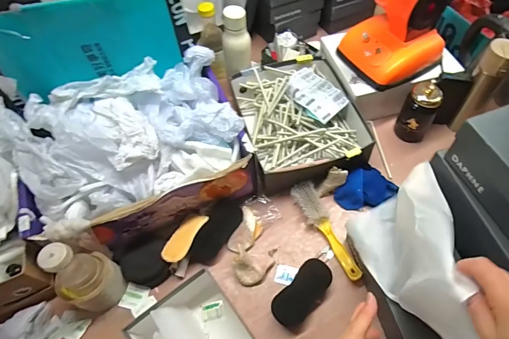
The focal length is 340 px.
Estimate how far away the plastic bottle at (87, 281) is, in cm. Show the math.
Edge pixels: (38, 252), (121, 298)
Real span across the view ~ 15.7 cm
Apparent span = sqrt((121 - 38)**2 + (298 - 252)**2) = 95 px
Depth = focal length * real span / apparent span = 340 * 15.7 / 95 = 56.2 cm
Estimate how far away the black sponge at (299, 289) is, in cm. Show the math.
Edge pixels: (327, 265), (278, 322)
Real span across the view ~ 14.2 cm
Apparent span = sqrt((327 - 278)**2 + (322 - 265)**2) = 75 px
Depth = focal length * real span / apparent span = 340 * 14.2 / 75 = 64.4 cm
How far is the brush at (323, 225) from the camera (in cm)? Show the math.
Edge pixels: (299, 183), (353, 281)
Real span across the view ~ 23.1 cm
Apparent span = sqrt((353 - 299)**2 + (281 - 183)**2) = 112 px
Depth = focal length * real span / apparent span = 340 * 23.1 / 112 = 70.1 cm
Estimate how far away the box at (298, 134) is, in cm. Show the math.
Edge pixels: (285, 61), (322, 178)
Real span across the view ~ 29.4 cm
Apparent span = sqrt((322 - 285)**2 + (178 - 61)**2) = 123 px
Depth = focal length * real span / apparent span = 340 * 29.4 / 123 = 81.3 cm
